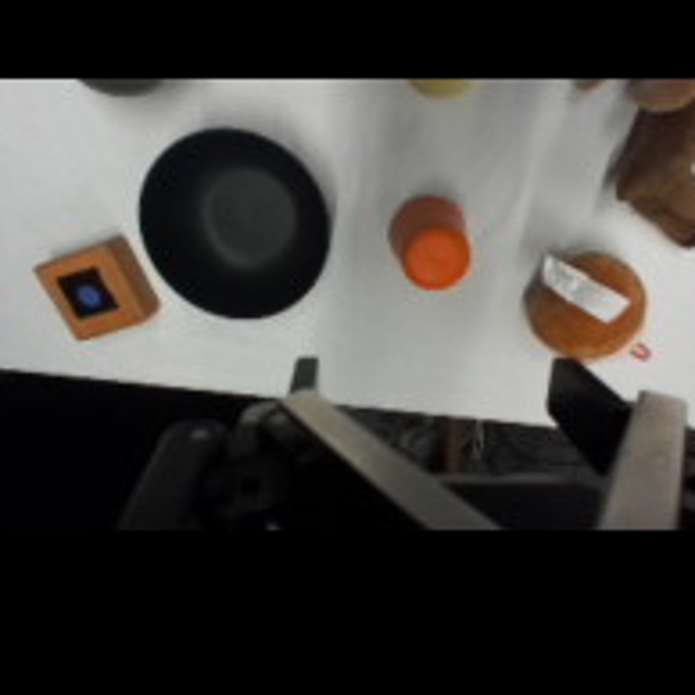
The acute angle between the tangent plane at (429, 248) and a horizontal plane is 1°.
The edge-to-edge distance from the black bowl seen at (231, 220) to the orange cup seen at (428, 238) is 0.058 metres.
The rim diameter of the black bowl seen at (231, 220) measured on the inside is 0.165 metres.
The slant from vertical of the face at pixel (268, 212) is 88°.
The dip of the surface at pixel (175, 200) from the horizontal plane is 61°.
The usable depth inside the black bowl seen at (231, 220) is 0.057 metres.
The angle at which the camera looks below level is 61°.
